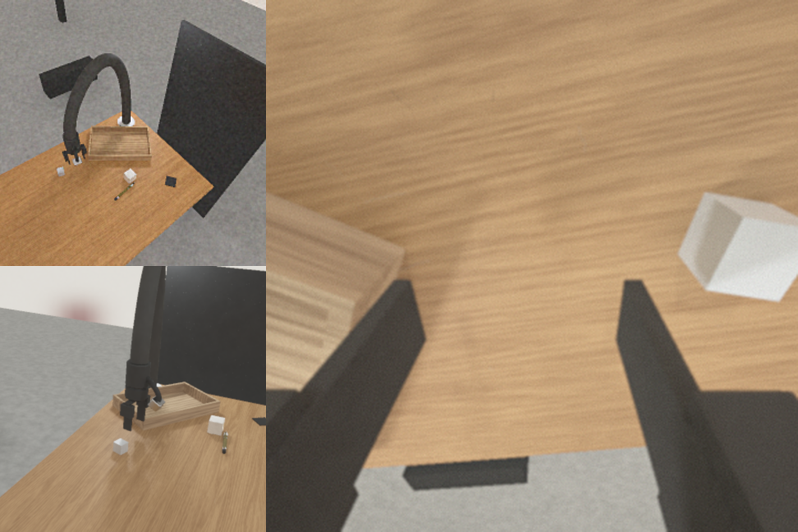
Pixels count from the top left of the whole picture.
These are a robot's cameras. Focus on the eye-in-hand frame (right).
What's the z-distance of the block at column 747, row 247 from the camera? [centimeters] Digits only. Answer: 9.2
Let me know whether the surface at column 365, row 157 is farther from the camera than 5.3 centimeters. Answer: Yes
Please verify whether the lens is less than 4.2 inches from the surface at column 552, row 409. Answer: No
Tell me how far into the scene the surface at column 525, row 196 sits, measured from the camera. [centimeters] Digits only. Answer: 11.6
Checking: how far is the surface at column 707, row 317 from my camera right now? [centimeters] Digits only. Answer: 13.9
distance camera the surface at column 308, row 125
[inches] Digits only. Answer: 4.3
